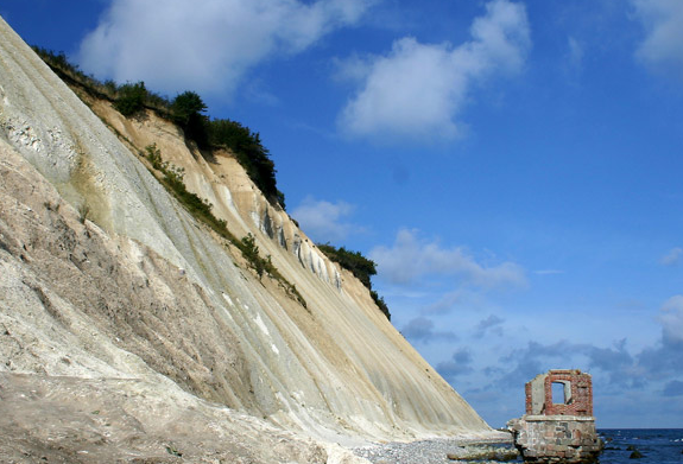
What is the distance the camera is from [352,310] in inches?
2033

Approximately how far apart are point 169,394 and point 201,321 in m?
10.2

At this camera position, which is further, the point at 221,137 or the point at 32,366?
the point at 221,137

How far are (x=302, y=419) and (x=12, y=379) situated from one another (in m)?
14.5

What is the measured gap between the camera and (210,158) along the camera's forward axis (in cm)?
4654

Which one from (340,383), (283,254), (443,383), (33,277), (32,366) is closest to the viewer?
(32,366)

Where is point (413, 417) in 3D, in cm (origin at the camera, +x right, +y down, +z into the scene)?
(488, 1242, 4293)

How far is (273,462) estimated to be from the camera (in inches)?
392

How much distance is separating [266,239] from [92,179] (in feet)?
69.2

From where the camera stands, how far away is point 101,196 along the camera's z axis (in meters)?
23.0

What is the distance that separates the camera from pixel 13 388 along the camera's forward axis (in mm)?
9807

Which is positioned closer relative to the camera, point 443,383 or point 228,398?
point 228,398

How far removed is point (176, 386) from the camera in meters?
14.1

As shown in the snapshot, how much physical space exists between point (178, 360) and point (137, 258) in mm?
4755

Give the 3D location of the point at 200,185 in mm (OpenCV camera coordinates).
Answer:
(-8632, -2845, 40151)

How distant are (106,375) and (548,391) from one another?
23.6 meters

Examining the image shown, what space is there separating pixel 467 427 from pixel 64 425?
53494 mm

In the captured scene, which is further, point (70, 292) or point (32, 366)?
point (70, 292)

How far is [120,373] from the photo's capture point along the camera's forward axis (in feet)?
43.9

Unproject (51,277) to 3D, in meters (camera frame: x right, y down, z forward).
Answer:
(-7.10, 1.11, 16.33)

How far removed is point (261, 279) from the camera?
34.7m

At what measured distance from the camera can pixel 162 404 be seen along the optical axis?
10.8m

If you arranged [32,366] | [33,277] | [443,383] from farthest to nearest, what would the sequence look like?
[443,383] → [33,277] → [32,366]
